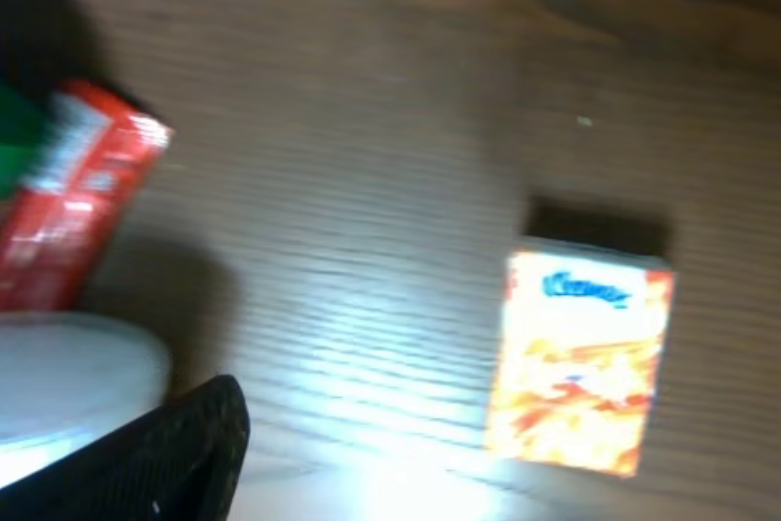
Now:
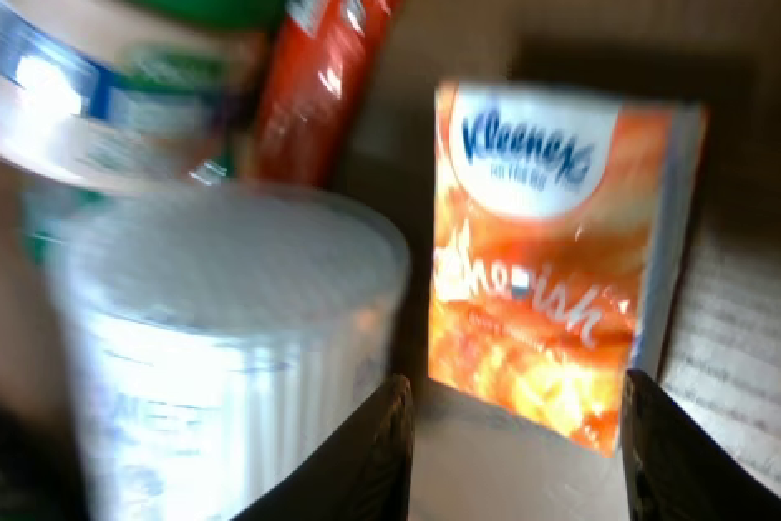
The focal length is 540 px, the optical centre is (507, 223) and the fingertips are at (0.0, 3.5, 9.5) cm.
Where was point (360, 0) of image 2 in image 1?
[110, 175]
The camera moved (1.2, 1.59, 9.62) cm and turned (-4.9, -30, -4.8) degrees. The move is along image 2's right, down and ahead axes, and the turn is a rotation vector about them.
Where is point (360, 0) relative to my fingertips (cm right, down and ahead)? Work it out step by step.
In image 1: (110, 175)
Lens distortion: small
Without the rotation = (110, 175) rotated by (4.9, 30, 4.8) degrees = (451, 124)
Disparity in y = 124 − 0 = 124 px
Pixels from centre = 124 − 223 = -99 px
Depth = (focal length × move down − pixels from centre × move ahead) / disparity = (540 × 1.59 − (-99) × 9.62) / 124 = (858.6 − (-952.38)) / 124 = 1810.98 / 124 = 14.6 cm
Right of the camera = (x − centre x) × depth / focal length = (360 − 507) × 14.6 / 540 = -4.0 cm
Down from the camera = (y − centre y) × depth / focal length = (0 − 223) × 14.6 / 540 = -6.0 cm
Offset = (right, down, depth) − fingertips = (-4.0, -6.0, 14.6) − (0.0, 3.5, 9.5) = (-4.0, -9.5, 5.1) cm
Between the fingers? no
